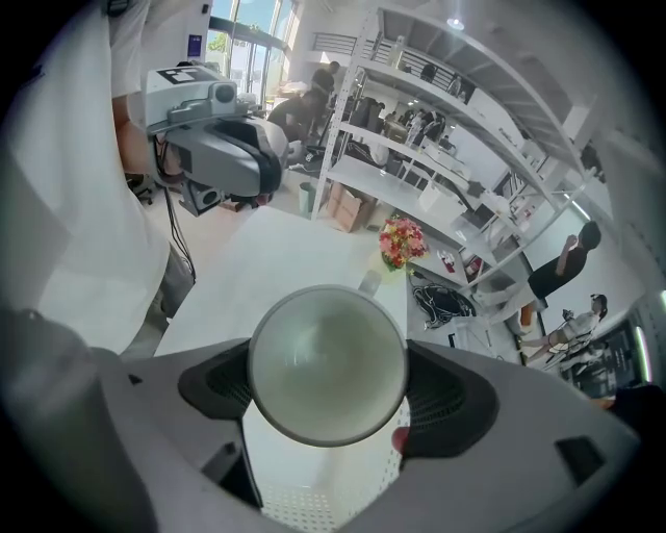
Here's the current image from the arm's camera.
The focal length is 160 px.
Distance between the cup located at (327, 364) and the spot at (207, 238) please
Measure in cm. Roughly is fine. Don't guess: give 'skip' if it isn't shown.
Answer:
Around 178 cm
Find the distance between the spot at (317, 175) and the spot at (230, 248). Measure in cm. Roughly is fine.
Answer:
Around 173 cm
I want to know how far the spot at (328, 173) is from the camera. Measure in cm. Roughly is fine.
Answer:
Around 111 cm
